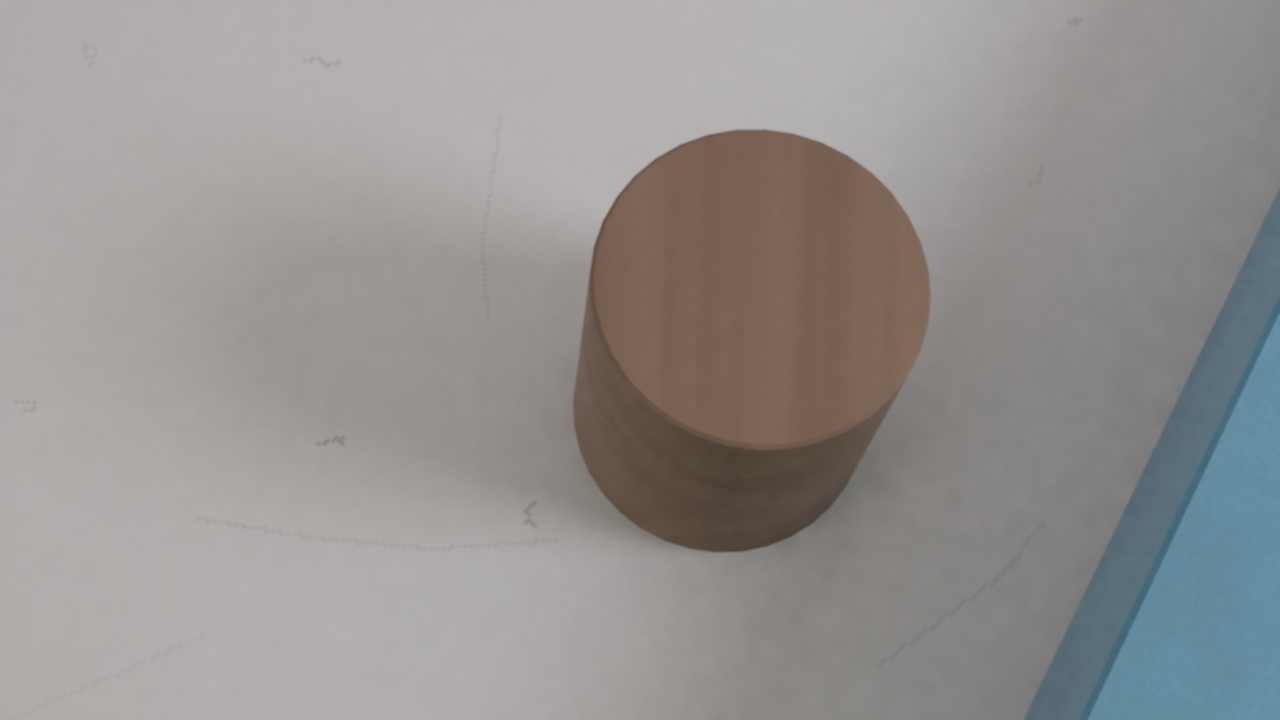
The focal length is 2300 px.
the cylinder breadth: 41 mm
